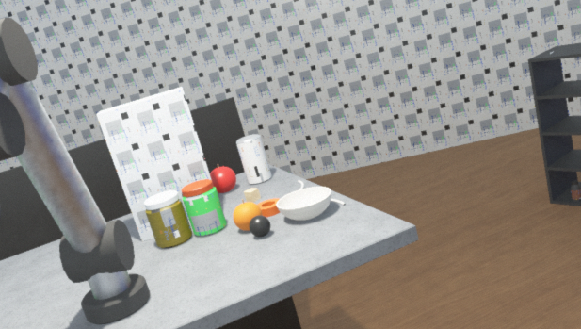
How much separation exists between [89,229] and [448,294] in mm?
1830

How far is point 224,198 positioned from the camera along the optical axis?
1405 mm

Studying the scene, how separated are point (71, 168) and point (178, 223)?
366 mm

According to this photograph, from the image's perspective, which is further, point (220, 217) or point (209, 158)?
point (209, 158)

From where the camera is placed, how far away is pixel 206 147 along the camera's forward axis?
176.8 cm

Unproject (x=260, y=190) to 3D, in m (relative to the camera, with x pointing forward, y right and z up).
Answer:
(1.386, -0.076, -0.066)

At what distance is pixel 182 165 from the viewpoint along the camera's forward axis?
4.024 ft

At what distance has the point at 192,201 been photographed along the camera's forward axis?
1.142m

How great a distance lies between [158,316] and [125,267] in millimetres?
97

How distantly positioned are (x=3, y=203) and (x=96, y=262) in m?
0.871

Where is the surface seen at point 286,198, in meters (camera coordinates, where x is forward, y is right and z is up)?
(1.162, -0.008, -0.072)

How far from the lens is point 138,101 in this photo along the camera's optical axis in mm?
1186

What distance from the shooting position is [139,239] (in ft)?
4.139

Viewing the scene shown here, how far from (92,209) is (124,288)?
152 mm

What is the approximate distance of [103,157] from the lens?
65.01 inches

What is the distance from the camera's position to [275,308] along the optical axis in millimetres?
1944

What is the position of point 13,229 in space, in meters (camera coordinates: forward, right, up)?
(1.583, -0.819, -0.192)

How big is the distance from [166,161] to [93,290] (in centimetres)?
38.7

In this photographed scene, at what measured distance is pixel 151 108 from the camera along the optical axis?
1.188m
